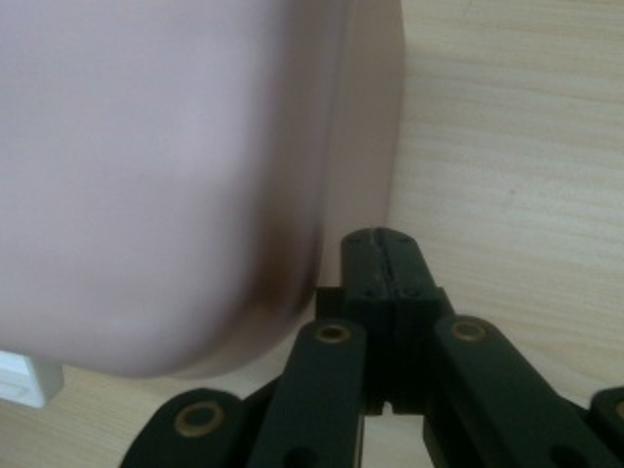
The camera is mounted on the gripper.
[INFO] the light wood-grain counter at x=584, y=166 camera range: 18.2 cm
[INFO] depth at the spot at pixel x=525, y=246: 18.7 cm
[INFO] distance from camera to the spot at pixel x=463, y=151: 20.0 cm
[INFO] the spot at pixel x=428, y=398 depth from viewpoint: 7.7 cm
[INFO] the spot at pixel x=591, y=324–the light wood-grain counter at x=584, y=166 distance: 7.0 cm
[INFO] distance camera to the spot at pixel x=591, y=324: 17.5 cm
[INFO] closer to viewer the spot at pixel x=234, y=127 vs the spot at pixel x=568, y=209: The spot at pixel x=234, y=127
